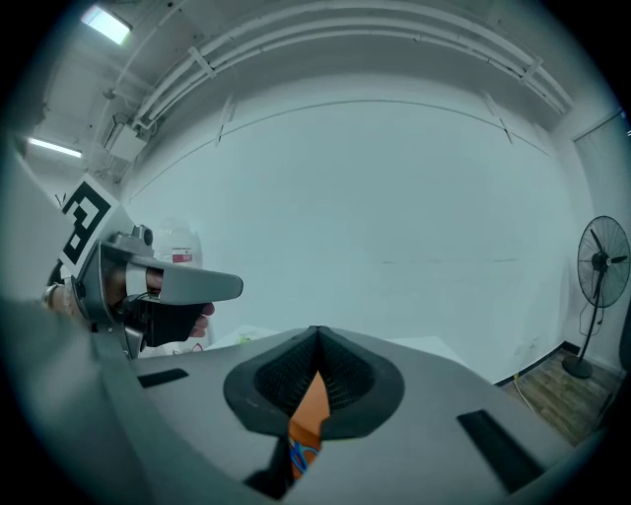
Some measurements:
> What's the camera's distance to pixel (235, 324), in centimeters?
Depth: 85.4 cm.
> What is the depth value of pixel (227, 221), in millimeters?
Depth: 879 mm.
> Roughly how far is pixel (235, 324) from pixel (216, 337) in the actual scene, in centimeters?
Looks like 26.2 cm.
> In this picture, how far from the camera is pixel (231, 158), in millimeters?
About 897 mm from the camera.
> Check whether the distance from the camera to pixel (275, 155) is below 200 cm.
yes
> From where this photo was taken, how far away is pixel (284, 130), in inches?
Around 32.3 in.
